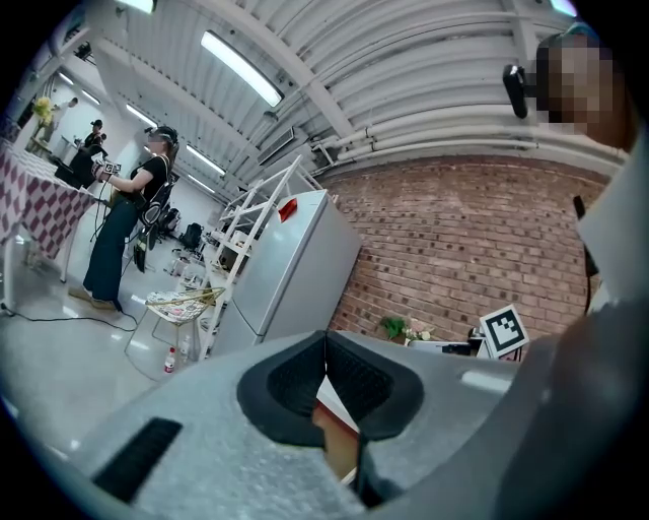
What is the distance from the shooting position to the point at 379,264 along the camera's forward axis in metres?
1.091

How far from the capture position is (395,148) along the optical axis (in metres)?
1.243

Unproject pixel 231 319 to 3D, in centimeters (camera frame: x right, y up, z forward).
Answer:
(-59.0, -39.1, 85.2)

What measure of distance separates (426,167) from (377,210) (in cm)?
67.2

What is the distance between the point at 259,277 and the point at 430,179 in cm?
156.0

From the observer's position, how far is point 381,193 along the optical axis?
137.5 cm

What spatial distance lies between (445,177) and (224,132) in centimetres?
352.4

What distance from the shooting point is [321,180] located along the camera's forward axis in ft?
7.245

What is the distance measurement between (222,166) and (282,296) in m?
4.922

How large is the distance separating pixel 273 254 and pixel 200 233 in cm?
549.8

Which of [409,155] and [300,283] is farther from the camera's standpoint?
[409,155]

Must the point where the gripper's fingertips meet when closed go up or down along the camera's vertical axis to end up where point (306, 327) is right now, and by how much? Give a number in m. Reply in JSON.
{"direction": "down", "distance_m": 0.374}

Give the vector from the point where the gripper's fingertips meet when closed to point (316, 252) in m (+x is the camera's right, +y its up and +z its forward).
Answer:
(-0.049, 0.086, 0.730)

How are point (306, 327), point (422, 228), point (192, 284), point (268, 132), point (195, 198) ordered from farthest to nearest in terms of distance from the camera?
1. point (195, 198)
2. point (268, 132)
3. point (192, 284)
4. point (422, 228)
5. point (306, 327)

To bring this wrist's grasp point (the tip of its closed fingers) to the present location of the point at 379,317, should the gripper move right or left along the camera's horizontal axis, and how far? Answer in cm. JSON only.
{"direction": "right", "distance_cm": 35.4}

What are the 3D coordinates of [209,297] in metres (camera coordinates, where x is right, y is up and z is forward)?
(-0.850, -0.288, 0.961)

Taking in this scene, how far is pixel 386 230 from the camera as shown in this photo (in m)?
1.176

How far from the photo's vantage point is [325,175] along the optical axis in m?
2.216

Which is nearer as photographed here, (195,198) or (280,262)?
(280,262)

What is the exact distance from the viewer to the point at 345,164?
190.1 cm

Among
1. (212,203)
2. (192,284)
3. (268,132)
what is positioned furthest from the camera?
(212,203)

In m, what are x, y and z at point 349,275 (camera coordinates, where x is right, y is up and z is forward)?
(0.200, -0.140, 1.206)

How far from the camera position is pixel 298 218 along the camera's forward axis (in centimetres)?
84.5

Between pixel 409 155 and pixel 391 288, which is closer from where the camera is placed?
pixel 391 288

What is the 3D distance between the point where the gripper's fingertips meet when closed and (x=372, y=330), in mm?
961

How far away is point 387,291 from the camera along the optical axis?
0.971 meters

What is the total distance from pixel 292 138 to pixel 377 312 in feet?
7.426
